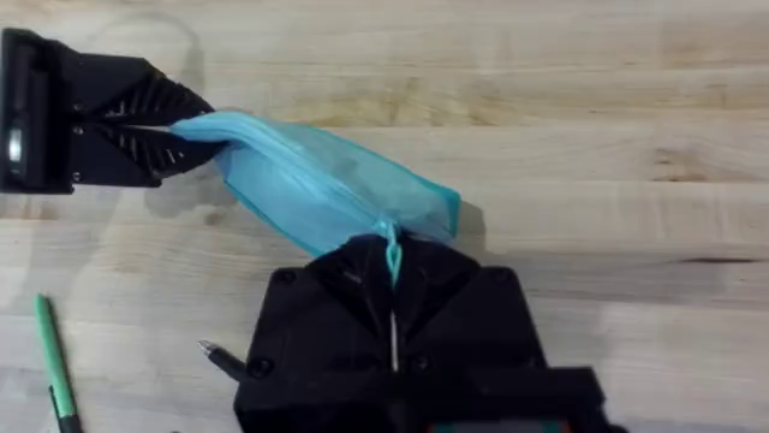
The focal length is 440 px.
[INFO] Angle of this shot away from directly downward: 15°
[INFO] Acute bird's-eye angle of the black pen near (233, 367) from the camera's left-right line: 30°
